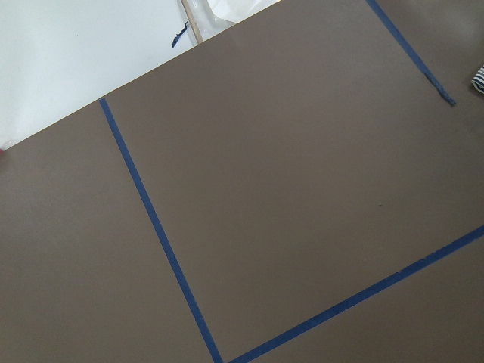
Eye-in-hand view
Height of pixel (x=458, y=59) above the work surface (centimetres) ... 0.0
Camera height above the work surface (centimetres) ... 44.2
